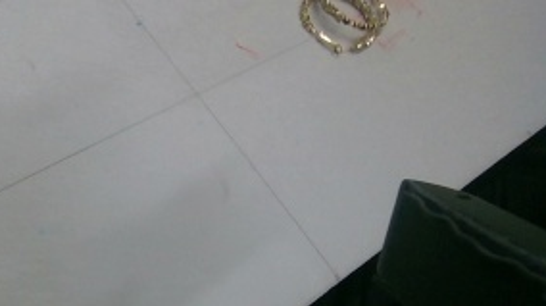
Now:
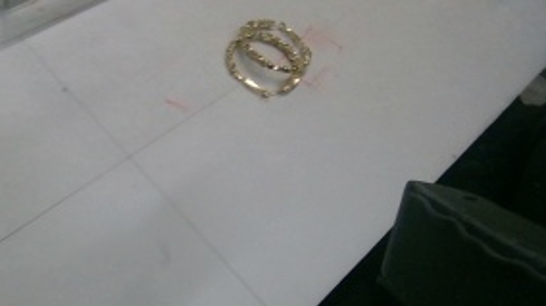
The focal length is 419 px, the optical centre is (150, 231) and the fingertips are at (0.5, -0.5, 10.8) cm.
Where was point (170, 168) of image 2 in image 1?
[235, 109]
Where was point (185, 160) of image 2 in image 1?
[251, 104]
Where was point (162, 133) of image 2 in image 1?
[231, 76]
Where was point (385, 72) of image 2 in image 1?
[464, 41]
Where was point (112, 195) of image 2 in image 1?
[177, 128]
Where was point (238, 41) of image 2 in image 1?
out of view
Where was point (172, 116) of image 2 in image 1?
[242, 60]
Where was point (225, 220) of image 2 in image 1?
[286, 165]
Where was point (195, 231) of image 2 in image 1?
[255, 172]
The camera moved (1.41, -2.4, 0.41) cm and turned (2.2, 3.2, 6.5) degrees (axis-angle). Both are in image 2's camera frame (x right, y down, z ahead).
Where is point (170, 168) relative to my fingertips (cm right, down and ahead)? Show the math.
In image 1: (235, 109)
Lens distortion: small
With the camera's turn undone = (235, 109) rotated by (-2.2, -3.2, -6.5) degrees = (197, 120)
Disparity in y = 120 - 168 = -48 px
Pixels from centre = 120 - 231 = -111 px
Depth = (focal length * move down - pixels from centre * move ahead) / disparity = (419 * (-2.4) - (-111) * 0.41) / (-48) = (-1005.6 - (-45.51)) / (-48) = -960.09 / (-48) = 20.0 cm
Right of the camera = (x - centre x) * depth / focal length = (170 - 150) * 20.0 / 419 = 1.0 cm
Down from the camera = (y - centre y) * depth / focal length = (168 - 231) * 20.0 / 419 = -3.0 cm
From the fingertips = (right, down, depth) - fingertips = (1.0, -3.0, 20.0) - (0.5, -0.5, 10.8) = (0.5, -2.5, 9.2) cm
Would the fingertips close on that exact spot? no
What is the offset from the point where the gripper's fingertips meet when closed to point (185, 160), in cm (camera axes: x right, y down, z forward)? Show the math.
In image 1: (251, 104)
Lens distortion: small
With the camera's turn undone = (251, 104) rotated by (-2.2, -3.2, -6.5) degrees = (212, 114)
Disparity in y = 114 - 160 = -46 px
Pixels from centre = 114 - 231 = -117 px
Depth = (focal length * move down - pixels from centre * move ahead) / disparity = (419 * (-2.4) - (-117) * 0.41) / (-46) = (-1005.6 - (-47.97)) / (-46) = -957.63 / (-46) = 20.8 cm
Right of the camera = (x - centre x) * depth / focal length = (185 - 150) * 20.8 / 419 = 1.7 cm
Down from the camera = (y - centre y) * depth / focal length = (160 - 231) * 20.8 / 419 = -3.5 cm
From the fingertips = (right, down, depth) - fingertips = (1.7, -3.5, 20.8) - (0.5, -0.5, 10.8) = (1.2, -3.0, 10.0) cm
Would the fingertips close on that exact spot? no
